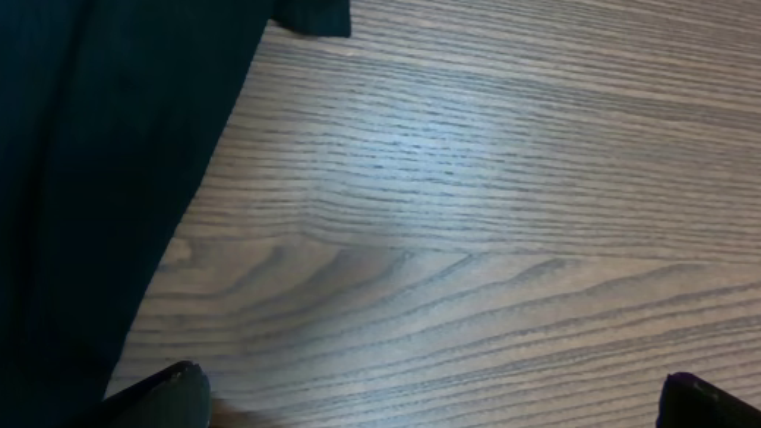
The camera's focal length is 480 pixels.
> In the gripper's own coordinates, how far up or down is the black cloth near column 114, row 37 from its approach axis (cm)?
up 5.6 cm
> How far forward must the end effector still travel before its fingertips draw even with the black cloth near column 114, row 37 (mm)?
125 mm
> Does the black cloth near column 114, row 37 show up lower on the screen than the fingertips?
no
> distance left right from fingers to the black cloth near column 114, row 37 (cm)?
left 12.5 cm
